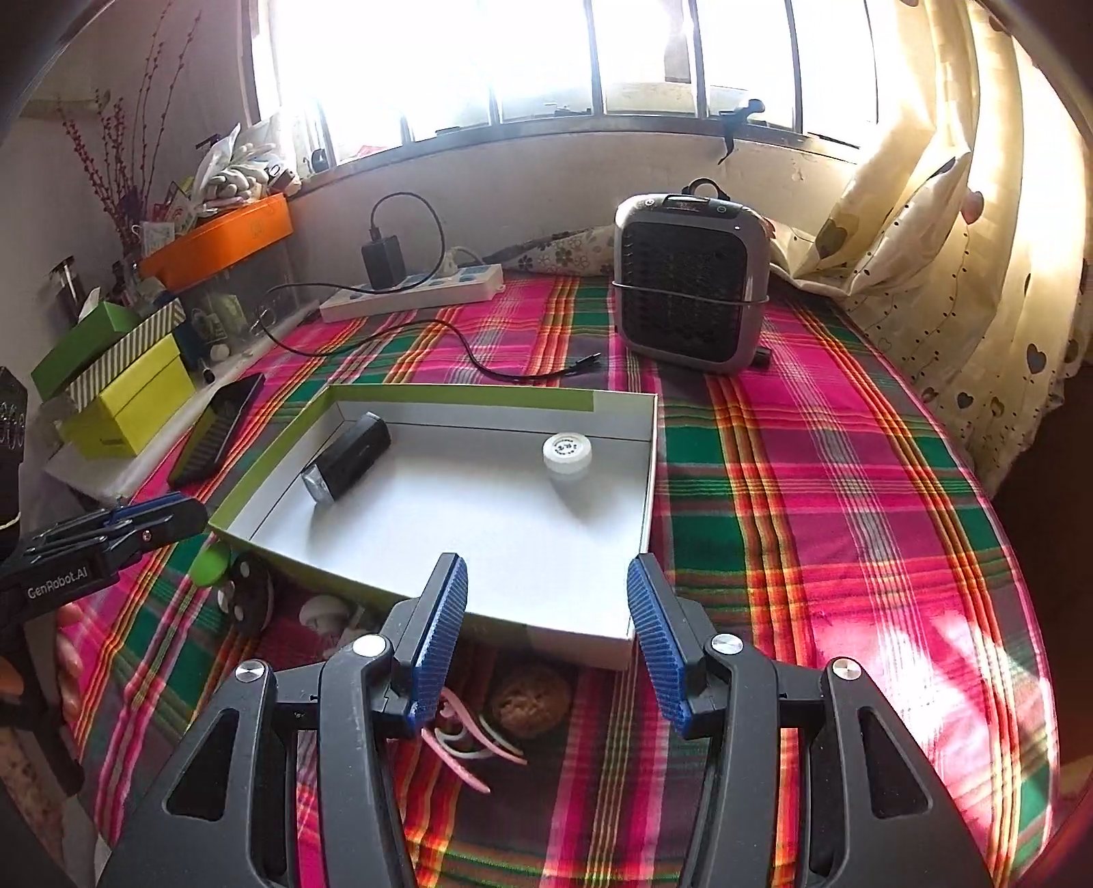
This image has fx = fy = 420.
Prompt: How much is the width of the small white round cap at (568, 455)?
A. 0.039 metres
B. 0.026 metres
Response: B

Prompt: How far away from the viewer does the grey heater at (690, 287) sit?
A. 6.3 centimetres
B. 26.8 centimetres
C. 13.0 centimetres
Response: B

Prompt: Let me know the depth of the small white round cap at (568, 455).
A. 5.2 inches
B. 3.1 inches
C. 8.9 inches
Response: C

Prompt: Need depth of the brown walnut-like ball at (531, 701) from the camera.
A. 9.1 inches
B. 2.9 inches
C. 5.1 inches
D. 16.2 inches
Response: C

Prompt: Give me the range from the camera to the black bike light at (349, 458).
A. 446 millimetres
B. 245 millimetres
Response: B

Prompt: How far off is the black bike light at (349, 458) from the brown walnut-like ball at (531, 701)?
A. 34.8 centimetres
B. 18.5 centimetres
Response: B

